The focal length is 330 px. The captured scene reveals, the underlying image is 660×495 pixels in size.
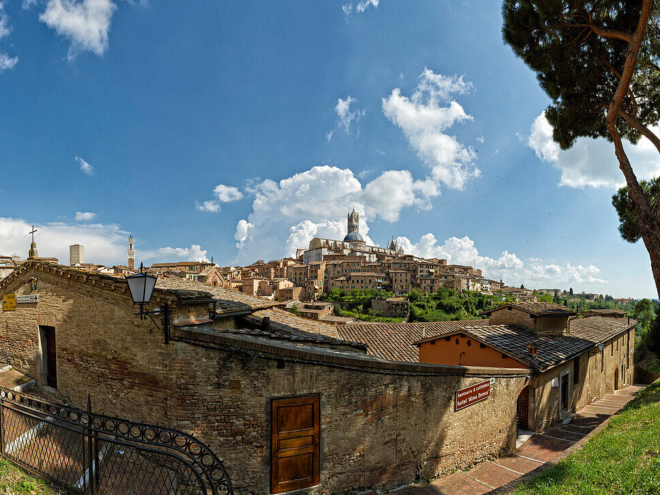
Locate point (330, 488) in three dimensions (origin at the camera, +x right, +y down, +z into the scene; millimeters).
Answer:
(6, 4654, 6447)

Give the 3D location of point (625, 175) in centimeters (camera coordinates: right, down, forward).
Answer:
(1158, -280, 1329)

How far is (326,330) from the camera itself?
14.8 m

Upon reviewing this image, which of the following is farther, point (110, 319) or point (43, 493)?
point (110, 319)

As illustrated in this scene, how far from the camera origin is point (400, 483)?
24.4ft

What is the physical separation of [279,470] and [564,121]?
17.9m

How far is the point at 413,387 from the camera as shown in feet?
24.4

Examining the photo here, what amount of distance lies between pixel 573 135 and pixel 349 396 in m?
16.4

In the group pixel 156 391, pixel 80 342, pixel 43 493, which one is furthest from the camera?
pixel 80 342

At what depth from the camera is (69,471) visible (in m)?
5.57

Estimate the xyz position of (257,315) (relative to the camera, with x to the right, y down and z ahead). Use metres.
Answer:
(-2.52, 2.36, 11.50)

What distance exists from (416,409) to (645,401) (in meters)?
11.0

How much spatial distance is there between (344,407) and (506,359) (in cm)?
859

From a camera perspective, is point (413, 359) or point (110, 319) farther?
point (413, 359)

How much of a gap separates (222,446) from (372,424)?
9.69 feet

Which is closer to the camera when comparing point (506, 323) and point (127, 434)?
point (127, 434)

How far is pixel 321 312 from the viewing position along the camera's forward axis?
62.0 metres

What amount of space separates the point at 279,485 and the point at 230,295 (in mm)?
7529

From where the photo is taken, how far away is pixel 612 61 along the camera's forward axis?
46.9 feet

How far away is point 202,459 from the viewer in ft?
18.2

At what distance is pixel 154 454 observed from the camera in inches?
236

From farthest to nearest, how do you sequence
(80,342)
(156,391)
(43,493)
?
(80,342), (156,391), (43,493)

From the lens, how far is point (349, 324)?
21.7 m
